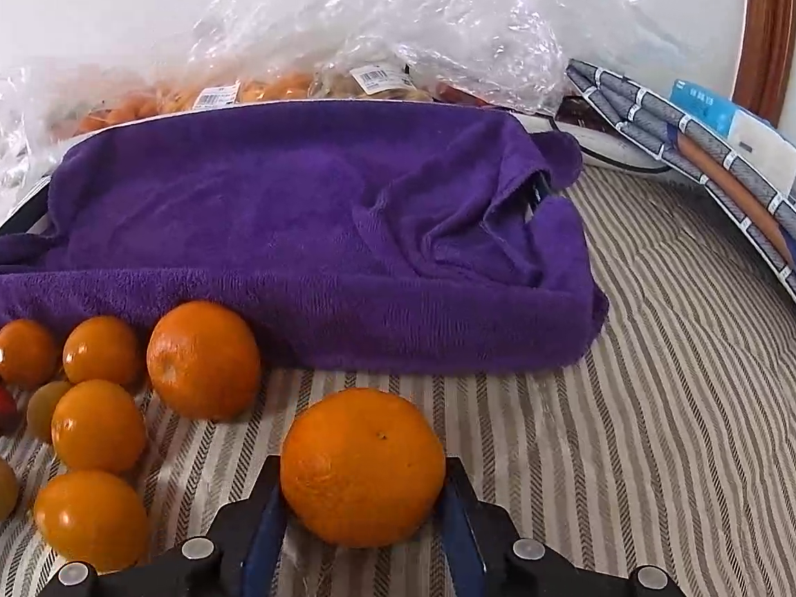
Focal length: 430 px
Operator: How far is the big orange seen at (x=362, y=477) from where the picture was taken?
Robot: About 9.6 centimeters
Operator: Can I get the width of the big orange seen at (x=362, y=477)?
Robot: About 4.1 centimeters
